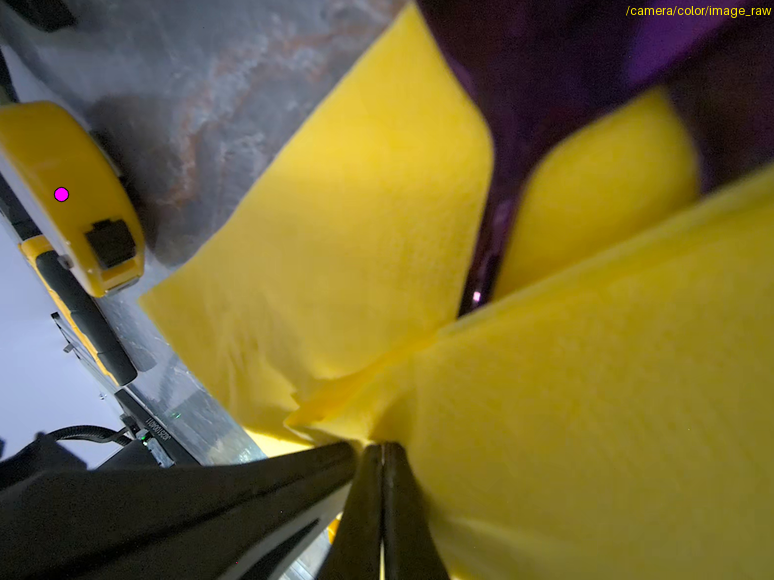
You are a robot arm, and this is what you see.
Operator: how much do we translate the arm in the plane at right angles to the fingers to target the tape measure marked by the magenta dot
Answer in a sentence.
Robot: Correction is 9.5 cm to the left and 6.2 cm up.
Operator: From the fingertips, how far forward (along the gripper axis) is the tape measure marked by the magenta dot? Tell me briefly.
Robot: 3.9 cm.
